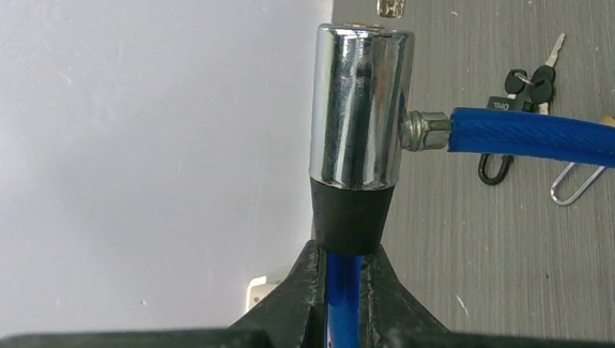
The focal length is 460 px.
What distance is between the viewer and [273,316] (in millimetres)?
86

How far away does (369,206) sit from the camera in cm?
12.1

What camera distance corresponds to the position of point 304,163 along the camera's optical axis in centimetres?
80.7

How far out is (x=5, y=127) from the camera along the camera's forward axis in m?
0.614

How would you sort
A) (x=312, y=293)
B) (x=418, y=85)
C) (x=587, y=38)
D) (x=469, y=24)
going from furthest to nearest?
1. (x=418, y=85)
2. (x=469, y=24)
3. (x=587, y=38)
4. (x=312, y=293)

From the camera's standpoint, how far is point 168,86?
2.374 ft

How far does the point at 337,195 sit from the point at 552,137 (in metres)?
0.063

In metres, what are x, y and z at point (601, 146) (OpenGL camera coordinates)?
(0.085, 0.008, -0.127)

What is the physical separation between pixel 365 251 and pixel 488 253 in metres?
0.344

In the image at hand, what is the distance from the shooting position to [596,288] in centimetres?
32.9

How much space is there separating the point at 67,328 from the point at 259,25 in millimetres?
548

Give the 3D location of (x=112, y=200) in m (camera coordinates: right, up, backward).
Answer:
(-0.265, -0.038, -0.654)

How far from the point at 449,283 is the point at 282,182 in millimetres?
382

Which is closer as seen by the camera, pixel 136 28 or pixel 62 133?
pixel 62 133

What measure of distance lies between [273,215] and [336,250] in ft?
2.099

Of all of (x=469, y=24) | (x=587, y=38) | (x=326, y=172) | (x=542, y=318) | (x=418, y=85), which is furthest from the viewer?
(x=418, y=85)

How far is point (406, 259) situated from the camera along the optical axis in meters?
0.529

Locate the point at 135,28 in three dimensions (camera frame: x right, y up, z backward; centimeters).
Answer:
(-25.2, 21.4, -71.7)

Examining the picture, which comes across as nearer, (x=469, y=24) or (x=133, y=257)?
(x=469, y=24)

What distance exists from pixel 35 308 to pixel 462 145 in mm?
624

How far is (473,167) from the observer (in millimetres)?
470

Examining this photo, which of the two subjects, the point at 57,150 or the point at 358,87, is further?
the point at 57,150

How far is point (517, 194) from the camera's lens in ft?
1.357
